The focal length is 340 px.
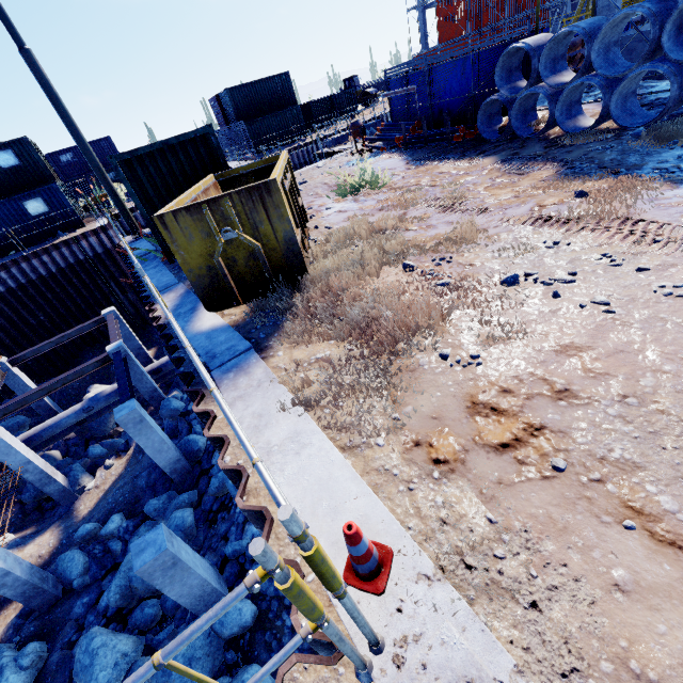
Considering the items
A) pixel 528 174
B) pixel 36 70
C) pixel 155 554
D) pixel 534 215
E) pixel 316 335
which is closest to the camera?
pixel 316 335

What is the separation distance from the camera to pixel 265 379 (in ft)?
12.9

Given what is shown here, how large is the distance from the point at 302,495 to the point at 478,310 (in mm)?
2734

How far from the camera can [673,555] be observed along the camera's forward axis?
1.80 meters

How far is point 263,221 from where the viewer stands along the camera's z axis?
5035mm

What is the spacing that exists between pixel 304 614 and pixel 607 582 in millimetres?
1633

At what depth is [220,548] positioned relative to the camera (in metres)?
8.73

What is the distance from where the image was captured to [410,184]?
30.8 ft

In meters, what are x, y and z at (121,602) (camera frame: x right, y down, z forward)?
(-5.86, 6.94, 9.08)

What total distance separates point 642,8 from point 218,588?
49.1 ft

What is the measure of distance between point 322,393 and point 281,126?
33613 millimetres

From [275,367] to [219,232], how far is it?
7.79 ft

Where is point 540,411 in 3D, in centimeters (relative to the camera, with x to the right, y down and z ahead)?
(156, 55, 268)

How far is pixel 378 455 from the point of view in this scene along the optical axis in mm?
2768

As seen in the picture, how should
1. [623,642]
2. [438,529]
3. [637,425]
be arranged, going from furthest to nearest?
1. [637,425]
2. [438,529]
3. [623,642]

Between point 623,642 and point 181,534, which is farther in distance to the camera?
point 181,534

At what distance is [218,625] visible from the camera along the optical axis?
666cm

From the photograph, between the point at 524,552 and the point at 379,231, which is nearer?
the point at 524,552

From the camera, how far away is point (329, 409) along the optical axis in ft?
10.7

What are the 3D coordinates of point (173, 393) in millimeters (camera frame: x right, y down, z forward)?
(-8175, 2517, 16609)

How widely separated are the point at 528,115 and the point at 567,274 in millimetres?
8950

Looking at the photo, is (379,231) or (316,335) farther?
(379,231)

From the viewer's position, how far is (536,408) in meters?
2.71
